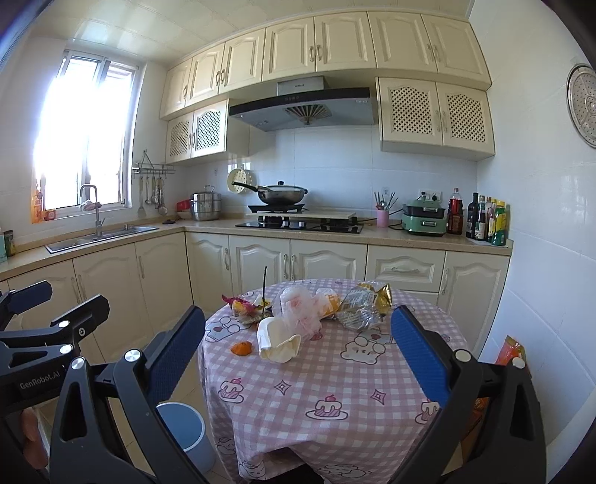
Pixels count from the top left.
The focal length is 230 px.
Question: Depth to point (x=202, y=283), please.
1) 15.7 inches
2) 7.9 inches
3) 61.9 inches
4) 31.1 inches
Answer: 3

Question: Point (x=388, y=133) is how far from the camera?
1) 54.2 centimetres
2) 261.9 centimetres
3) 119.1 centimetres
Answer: 3

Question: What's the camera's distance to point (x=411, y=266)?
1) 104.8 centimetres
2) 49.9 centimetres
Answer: 1

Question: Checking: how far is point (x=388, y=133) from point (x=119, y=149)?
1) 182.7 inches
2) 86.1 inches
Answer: 2

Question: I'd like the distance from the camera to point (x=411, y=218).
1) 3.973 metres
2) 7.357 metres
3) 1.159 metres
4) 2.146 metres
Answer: 3

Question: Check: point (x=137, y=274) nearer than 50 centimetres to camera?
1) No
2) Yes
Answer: 1

